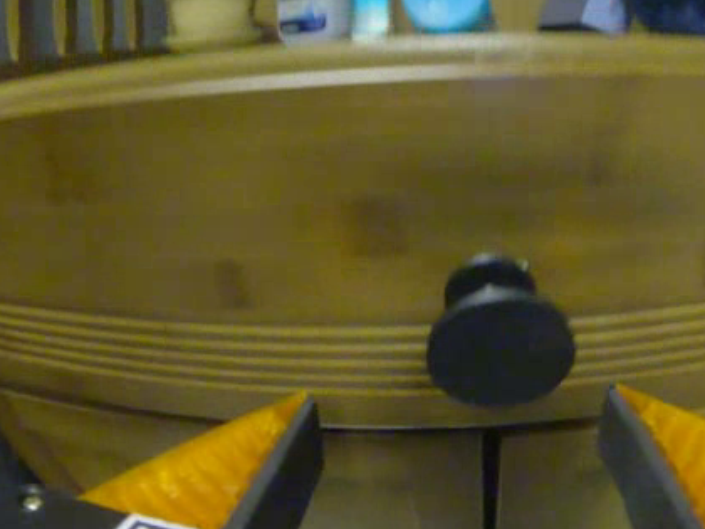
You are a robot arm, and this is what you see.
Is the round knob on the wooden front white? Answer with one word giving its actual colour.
Black

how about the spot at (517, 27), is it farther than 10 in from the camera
yes

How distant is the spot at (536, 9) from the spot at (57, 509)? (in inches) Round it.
~19 in

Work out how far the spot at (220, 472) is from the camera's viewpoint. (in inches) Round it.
~5 in

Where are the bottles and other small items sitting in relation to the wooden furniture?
On top of it

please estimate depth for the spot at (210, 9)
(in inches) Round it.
~15 in

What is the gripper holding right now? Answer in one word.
Nothing

